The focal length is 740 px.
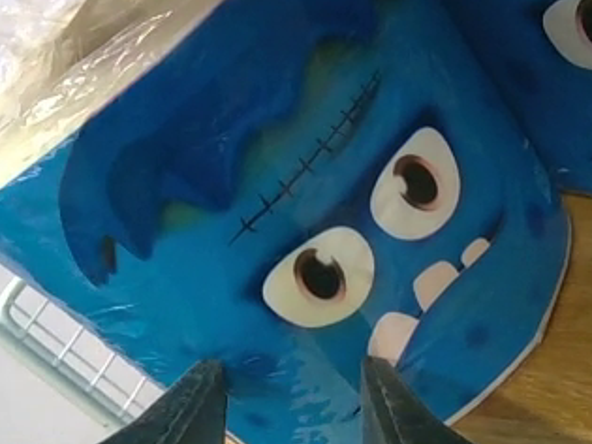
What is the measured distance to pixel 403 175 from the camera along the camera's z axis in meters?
0.137

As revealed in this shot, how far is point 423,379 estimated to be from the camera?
151 mm

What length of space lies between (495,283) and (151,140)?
0.076m

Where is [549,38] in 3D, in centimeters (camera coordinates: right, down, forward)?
(5.2, -3.7, 15.2)

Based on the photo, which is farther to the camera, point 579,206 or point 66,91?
point 579,206

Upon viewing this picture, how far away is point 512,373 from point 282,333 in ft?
0.176

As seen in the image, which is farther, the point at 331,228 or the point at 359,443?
the point at 359,443

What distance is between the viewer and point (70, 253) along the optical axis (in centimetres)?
12.8

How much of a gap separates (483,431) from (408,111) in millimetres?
69

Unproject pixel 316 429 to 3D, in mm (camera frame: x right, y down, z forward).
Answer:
(4, 44, 154)

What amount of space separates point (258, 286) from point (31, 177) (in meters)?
0.043

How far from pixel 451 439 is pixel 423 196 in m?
0.055

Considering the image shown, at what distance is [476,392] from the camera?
0.509 feet

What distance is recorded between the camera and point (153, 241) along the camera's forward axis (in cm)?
12.7

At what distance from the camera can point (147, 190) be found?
0.402ft

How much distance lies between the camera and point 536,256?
6.23 inches

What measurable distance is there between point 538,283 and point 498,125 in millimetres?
35

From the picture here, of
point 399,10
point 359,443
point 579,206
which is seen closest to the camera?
point 399,10

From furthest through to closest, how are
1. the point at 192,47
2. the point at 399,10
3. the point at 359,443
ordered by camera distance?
the point at 359,443 > the point at 399,10 > the point at 192,47

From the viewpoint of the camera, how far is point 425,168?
139 mm

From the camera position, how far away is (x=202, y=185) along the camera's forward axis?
0.124 meters

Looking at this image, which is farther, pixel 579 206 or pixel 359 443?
pixel 579 206

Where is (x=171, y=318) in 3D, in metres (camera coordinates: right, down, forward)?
(-0.023, 0.018, 0.136)
